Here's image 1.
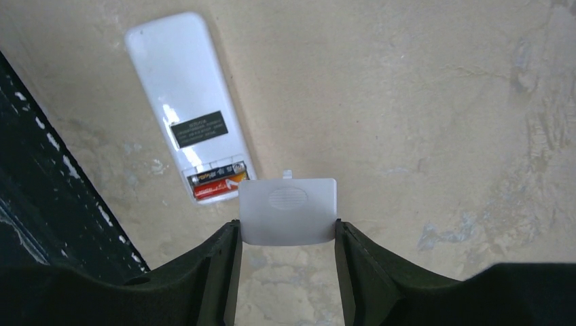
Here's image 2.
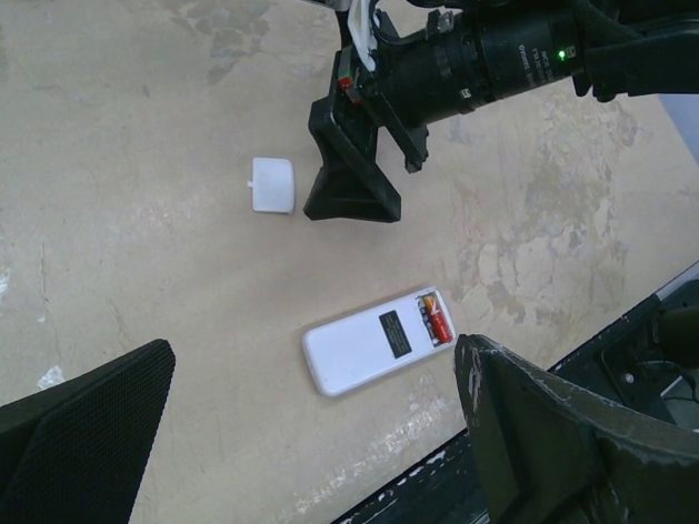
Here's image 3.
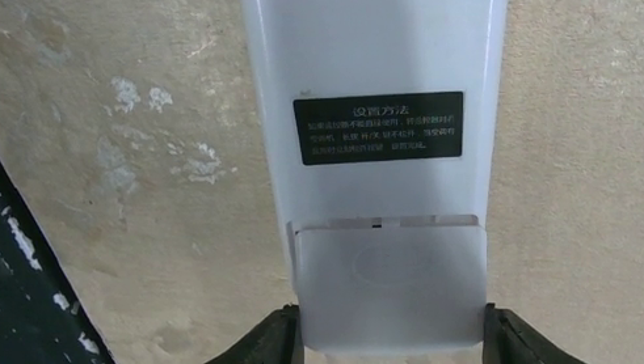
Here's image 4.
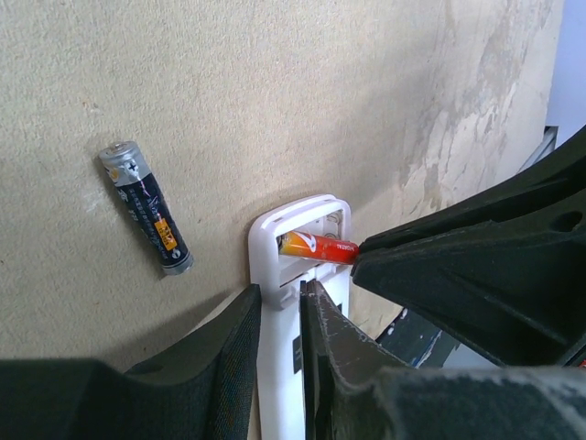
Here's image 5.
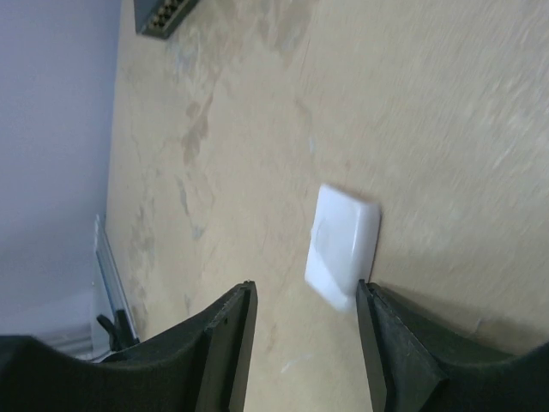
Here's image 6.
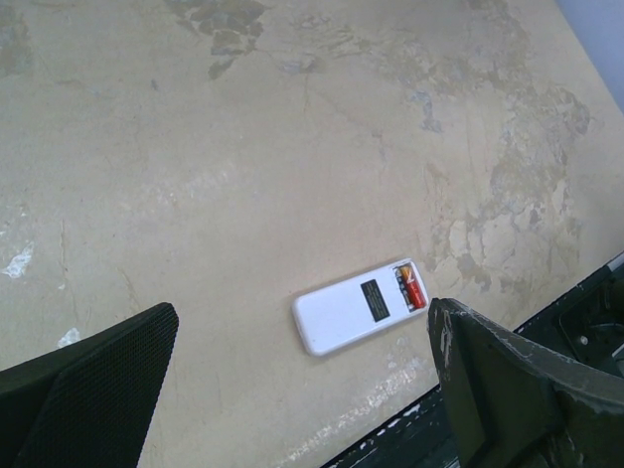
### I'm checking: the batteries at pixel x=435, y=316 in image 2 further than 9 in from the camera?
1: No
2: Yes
2

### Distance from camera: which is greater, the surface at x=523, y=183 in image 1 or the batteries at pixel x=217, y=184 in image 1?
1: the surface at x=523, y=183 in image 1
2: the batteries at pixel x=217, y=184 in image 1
1

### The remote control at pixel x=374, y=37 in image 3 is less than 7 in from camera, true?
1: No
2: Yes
2

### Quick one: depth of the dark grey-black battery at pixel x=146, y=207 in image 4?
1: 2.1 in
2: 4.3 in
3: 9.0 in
2

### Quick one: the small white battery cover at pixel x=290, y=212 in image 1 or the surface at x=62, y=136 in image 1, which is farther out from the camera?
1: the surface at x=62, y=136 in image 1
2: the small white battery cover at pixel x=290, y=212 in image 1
1

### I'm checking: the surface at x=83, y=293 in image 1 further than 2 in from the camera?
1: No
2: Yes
1

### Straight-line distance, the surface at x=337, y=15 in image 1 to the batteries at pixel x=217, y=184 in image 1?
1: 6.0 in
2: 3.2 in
1

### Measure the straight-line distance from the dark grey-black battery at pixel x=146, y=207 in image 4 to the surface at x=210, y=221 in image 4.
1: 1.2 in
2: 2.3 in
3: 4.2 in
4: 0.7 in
1

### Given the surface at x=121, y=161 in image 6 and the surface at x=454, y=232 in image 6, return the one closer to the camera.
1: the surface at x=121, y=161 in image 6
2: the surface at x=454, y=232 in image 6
1

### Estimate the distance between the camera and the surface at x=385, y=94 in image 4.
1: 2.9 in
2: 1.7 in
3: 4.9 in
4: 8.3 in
4

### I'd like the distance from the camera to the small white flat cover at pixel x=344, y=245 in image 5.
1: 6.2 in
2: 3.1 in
1

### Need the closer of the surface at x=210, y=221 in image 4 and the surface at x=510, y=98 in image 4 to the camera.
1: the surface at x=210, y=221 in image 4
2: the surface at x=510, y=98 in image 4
1

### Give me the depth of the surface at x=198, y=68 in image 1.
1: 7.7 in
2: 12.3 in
1

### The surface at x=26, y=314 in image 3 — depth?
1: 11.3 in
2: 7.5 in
2

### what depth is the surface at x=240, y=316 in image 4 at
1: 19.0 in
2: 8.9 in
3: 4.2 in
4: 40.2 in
3

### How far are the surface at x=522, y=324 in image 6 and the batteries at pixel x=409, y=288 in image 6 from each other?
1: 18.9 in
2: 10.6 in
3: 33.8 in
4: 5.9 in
4

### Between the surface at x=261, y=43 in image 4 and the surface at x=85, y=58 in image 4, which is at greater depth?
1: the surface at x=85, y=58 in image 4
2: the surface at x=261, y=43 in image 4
2

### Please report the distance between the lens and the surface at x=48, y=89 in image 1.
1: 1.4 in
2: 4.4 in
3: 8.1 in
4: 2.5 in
3

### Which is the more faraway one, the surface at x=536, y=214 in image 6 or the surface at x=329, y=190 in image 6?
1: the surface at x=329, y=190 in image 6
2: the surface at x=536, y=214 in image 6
2

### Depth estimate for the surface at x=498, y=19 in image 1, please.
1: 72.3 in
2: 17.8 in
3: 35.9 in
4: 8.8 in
4

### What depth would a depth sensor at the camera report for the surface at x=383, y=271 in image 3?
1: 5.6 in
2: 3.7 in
1

